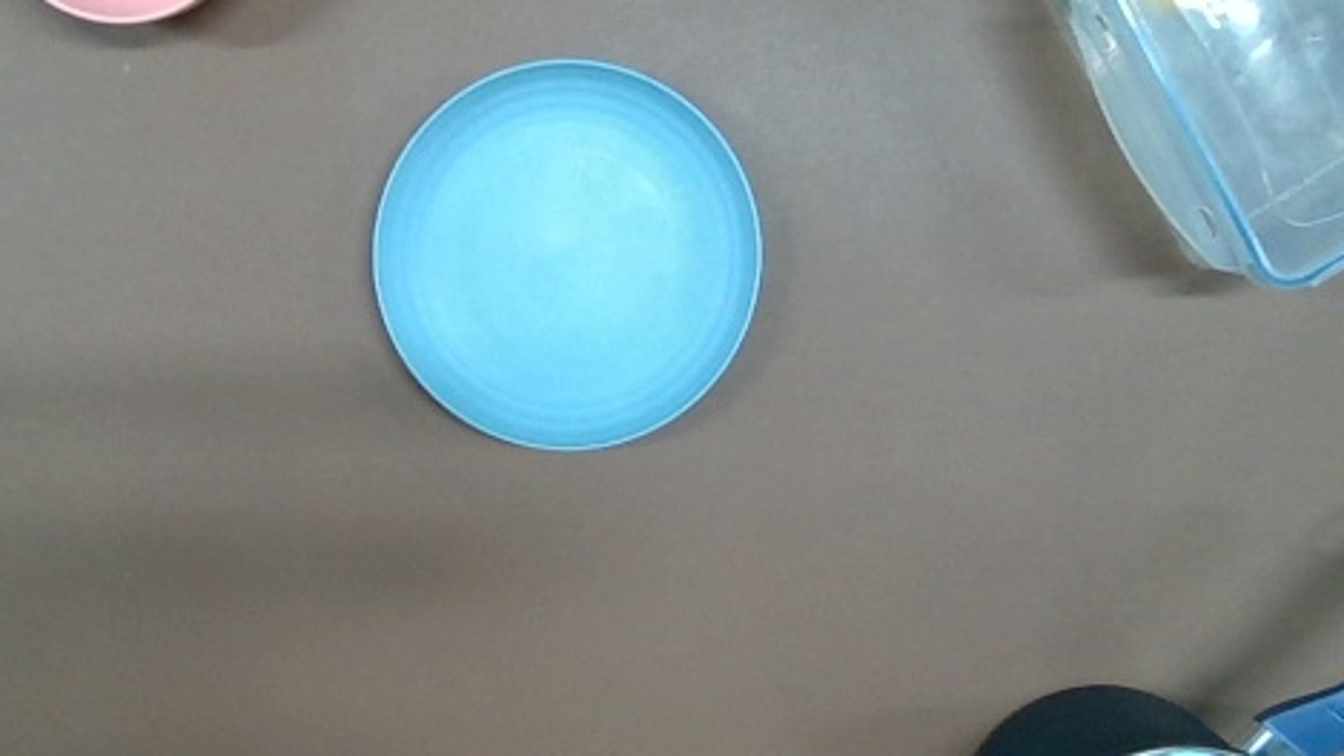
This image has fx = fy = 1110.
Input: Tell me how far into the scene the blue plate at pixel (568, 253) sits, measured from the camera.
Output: It's roughly 59.4 centimetres from the lens.
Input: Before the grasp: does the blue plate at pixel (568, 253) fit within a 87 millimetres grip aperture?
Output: no
